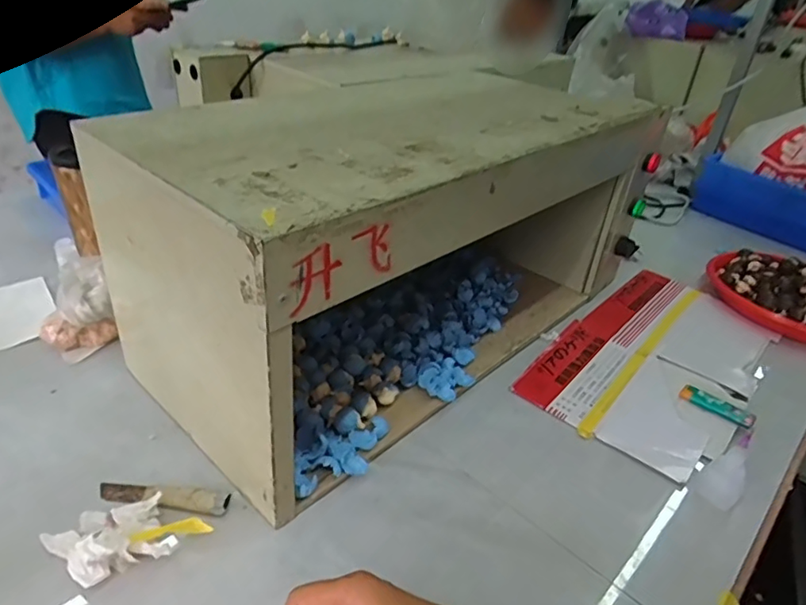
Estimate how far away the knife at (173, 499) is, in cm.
50.3
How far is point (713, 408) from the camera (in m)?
0.65
